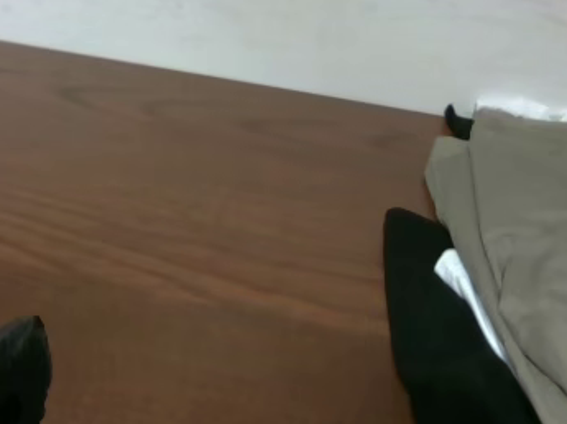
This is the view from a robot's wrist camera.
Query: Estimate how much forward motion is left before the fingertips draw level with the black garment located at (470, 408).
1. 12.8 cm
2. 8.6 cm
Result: 1.
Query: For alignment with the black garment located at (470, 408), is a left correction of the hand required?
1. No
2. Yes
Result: 1.
